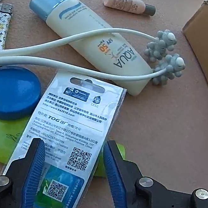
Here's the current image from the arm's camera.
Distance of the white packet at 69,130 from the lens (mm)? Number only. 129
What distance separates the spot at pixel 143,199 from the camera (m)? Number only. 0.075
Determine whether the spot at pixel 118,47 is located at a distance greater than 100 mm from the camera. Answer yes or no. yes
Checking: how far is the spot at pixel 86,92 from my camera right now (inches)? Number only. 5.7
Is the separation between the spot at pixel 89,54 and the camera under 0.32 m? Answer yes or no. yes
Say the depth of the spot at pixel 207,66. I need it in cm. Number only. 23.5
